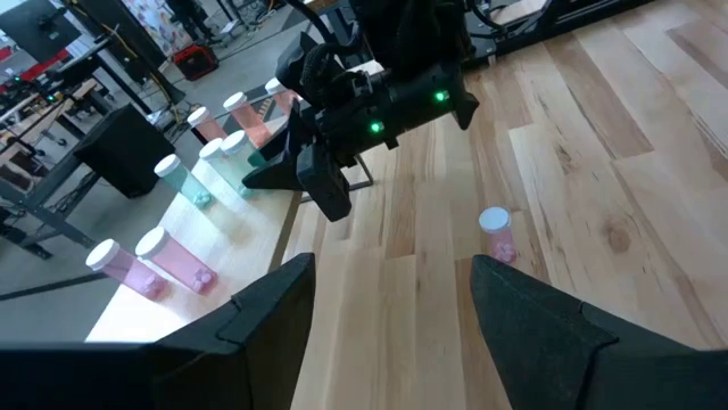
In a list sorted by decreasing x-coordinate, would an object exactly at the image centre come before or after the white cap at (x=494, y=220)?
after

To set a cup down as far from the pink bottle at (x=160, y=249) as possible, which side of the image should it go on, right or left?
right

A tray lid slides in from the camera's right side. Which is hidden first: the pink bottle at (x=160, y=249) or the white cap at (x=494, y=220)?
the white cap

